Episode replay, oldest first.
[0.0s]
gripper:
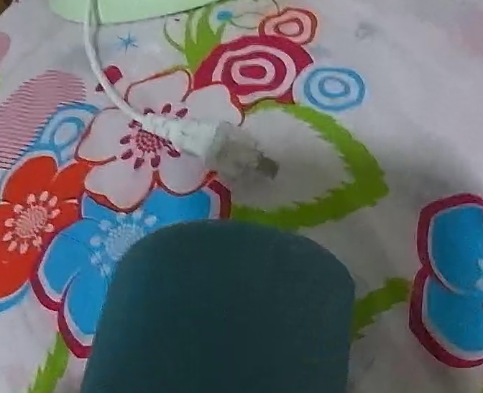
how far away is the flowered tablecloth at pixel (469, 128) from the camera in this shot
16.9 cm
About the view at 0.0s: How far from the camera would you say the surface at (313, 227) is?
15.3 cm
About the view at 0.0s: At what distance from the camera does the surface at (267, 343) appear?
8.6 cm
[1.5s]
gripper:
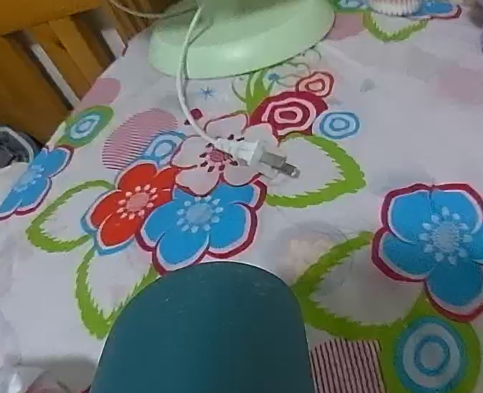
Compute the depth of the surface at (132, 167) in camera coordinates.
31.1 cm
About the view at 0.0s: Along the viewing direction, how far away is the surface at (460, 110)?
17.4 cm
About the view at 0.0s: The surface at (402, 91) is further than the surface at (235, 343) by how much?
9.8 cm
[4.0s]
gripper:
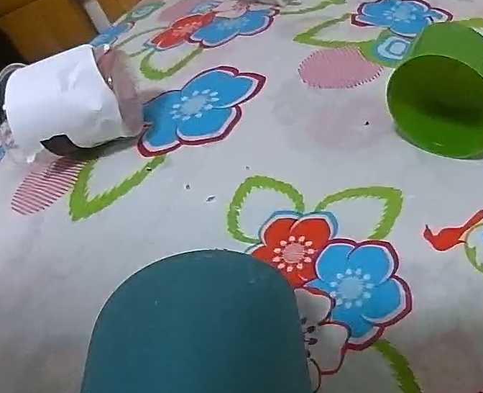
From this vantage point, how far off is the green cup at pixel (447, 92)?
20.3 cm
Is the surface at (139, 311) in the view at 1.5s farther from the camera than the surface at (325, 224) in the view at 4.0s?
no
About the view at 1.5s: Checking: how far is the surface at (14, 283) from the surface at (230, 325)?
22.9 cm
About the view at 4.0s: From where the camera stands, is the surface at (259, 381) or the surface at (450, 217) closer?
the surface at (259, 381)
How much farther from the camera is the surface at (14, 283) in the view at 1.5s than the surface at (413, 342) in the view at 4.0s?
13.5 cm
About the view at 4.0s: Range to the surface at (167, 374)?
8.6 cm
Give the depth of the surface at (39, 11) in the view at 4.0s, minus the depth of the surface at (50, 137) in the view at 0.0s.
61.5 cm
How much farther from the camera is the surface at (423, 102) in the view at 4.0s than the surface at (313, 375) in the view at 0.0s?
12.1 cm
